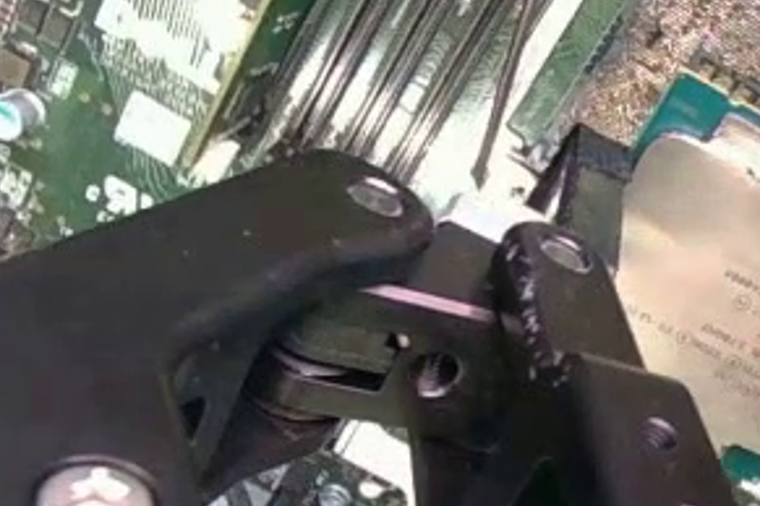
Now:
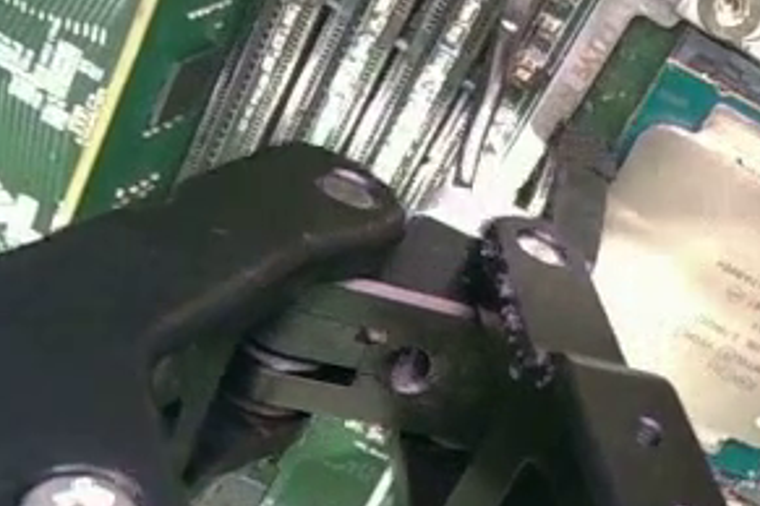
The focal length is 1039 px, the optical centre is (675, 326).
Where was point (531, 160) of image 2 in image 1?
[563, 14]
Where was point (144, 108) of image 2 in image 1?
out of view
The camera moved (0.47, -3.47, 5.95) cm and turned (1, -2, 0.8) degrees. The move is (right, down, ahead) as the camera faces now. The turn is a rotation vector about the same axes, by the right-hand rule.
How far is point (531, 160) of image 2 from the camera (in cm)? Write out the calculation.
Match in image 1: (563, 14)
Lens distortion: small
Corrected for the turn = (563, 14) rotated by (-1, 2, -0.8) degrees = (596, 36)
Shift in y = 36 - 160 = -124 px
Pixels from centre = 36 - 326 = -290 px
Depth = (focal length * move down - pixels from centre * move ahead) / shift = (1039 * (-3.47) - (-290) * 5.95) / (-124) = (-3605.33 - (-1725.5)) / (-124) = -1879.83 / (-124) = 15.2 cm
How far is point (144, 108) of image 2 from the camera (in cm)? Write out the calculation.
Match in image 1: out of view, so can't triangulate
Depth by eye: about 12.3 cm
